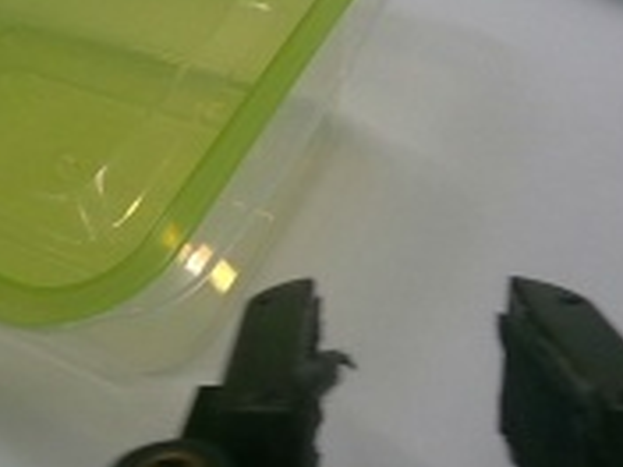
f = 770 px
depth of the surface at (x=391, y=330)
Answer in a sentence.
I'd estimate 165 mm.
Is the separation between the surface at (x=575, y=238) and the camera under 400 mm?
yes
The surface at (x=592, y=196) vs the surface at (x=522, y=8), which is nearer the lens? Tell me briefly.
Going with the surface at (x=592, y=196).
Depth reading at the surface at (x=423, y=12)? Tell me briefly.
Estimated at 219 mm.
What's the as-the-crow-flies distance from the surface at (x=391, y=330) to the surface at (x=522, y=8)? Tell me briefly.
Roughly 104 mm.
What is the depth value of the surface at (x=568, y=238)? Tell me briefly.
Looks like 170 mm.
